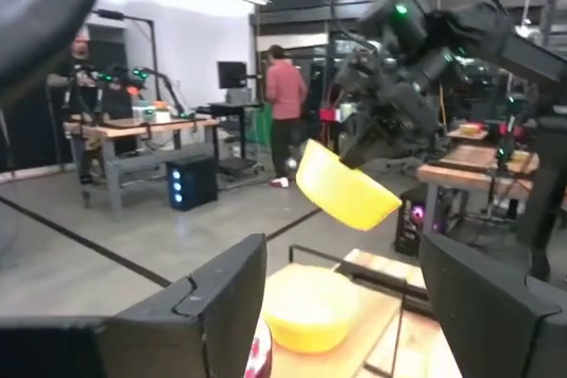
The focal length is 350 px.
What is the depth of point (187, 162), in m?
3.402
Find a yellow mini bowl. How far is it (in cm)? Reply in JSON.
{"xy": [354, 199], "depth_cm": 35.1}
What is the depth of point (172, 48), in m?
4.683
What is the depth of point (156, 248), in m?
2.733
